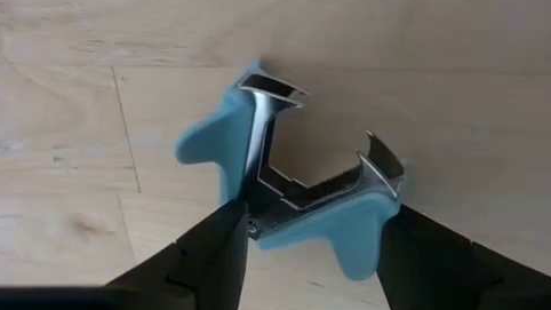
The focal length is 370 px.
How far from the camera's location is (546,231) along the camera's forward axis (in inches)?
3.61

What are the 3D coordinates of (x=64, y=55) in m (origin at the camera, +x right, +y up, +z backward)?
(-0.067, 0.032, -0.115)

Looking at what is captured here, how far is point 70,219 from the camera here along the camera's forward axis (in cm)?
15.1

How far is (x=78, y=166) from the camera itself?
5.32 inches

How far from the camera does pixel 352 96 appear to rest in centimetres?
9.2

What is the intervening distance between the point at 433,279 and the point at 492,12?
55mm

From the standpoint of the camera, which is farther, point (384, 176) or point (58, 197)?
point (58, 197)

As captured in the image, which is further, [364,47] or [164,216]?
[164,216]

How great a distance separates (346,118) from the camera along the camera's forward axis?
9.5cm

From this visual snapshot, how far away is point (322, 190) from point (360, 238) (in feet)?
0.05

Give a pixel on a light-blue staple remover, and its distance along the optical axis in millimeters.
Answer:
[293,183], 104 millimeters

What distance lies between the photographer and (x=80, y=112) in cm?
12.3

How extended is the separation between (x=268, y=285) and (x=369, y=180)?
0.06m

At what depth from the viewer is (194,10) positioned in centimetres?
9.5

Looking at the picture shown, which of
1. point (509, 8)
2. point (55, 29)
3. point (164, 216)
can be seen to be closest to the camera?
point (509, 8)

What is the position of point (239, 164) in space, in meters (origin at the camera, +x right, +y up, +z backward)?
(-0.010, -0.002, -0.102)

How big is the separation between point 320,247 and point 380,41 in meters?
0.06

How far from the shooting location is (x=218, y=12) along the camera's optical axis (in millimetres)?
93
